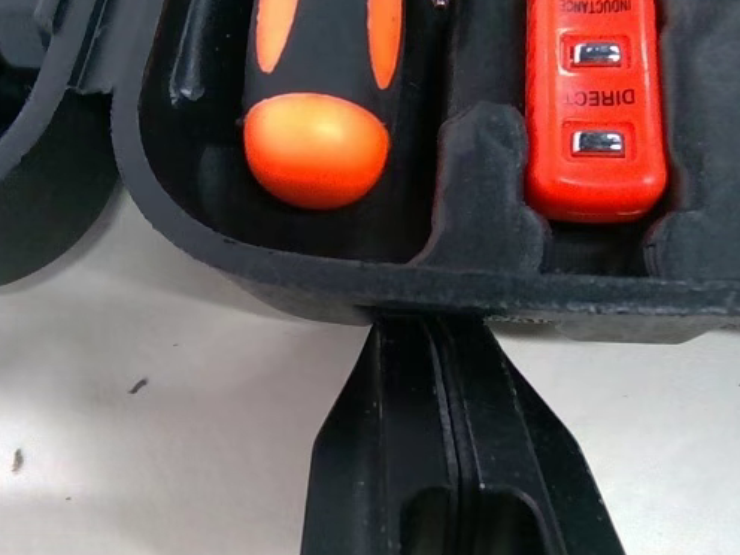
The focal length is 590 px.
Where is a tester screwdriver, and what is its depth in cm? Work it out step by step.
Position in the image: (593, 75)
Edge pixels: (525, 79), (659, 76)
Apparent size = √((659 - 525)² + (79 - 76)²) = 134 px
True size ≈ 2.2 cm
Depth = focal length · true size / apparent size = 590 · 2.2 / 134 = 9.7 cm
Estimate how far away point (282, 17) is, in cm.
9.8
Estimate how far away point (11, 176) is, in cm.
9.5
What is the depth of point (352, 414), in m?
0.07
